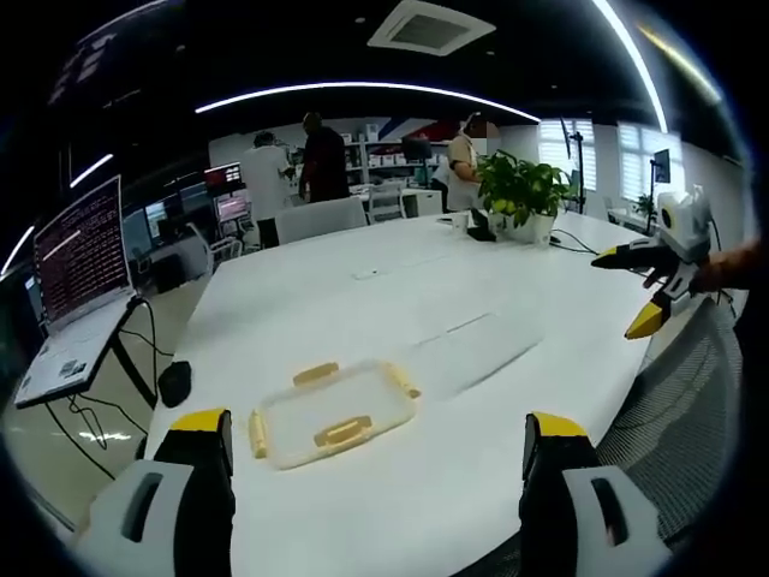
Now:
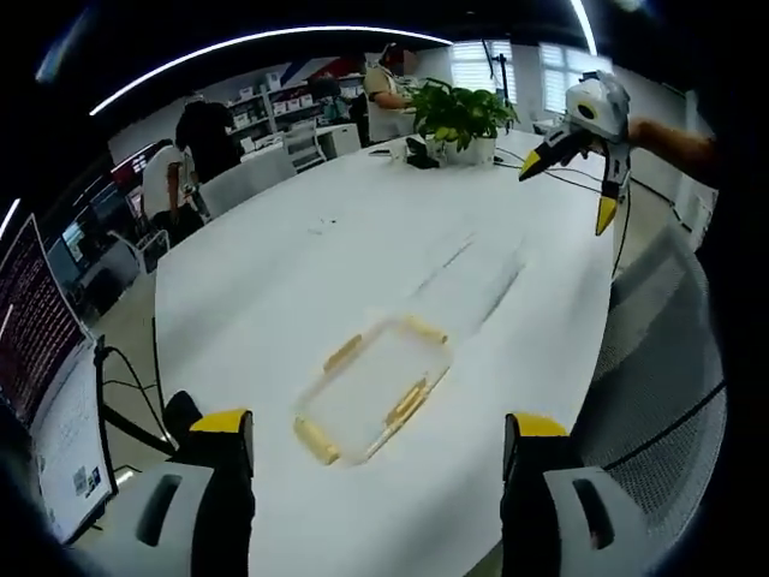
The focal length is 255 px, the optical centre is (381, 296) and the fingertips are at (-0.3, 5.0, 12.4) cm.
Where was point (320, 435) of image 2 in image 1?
[261, 431]
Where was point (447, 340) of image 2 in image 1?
[419, 396]
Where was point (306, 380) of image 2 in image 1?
[279, 387]
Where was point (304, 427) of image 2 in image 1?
[254, 419]
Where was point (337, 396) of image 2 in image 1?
[296, 408]
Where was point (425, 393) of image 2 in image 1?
[372, 434]
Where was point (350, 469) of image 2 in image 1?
[272, 471]
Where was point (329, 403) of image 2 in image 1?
[287, 411]
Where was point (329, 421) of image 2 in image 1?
[278, 425]
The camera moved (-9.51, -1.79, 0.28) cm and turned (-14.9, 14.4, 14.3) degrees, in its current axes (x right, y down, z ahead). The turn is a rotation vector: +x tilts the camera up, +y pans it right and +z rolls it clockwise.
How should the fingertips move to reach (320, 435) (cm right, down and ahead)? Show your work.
Match in image 1: (261, 431)
Lens distortion: too large to triangulate
Depth ≈ 23.5 cm
Right of the camera ≈ -6.4 cm
Down from the camera ≈ 14.6 cm
From the fingertips = (right, down, depth) - fingertips = (-6.4, 14.6, 23.5) - (-0.3, 5.0, 12.4) = (-6.1, 9.6, 11.1) cm
Between the fingers? no
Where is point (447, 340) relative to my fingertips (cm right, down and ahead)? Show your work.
Match in image 1: (419, 396)
Lens distortion: small
Without the rotation = (419, 396) rotated by (14.9, -14.4, -14.3) degrees = (368, 321)
Parallax in x = 368 - 447 = -79 px
Pixels from centre = 368 - 381 = -13 px
Depth = (focal length × move right - pixels from centre × move ahead) / parallax = (255 × (-9.51) - (-13) × 0.28) / (-79) = (-2425.05 - (-3.64)) / (-79) = -2421.41 / (-79) = 30.7 cm
Right of the camera ≈ 8.3 cm
Down from the camera ≈ 5.5 cm
From the fingertips = (right, down, depth) - fingertips = (8.3, 5.5, 30.7) - (-0.3, 5.0, 12.4) = (8.6, 0.5, 18.3) cm
Between the fingers? no
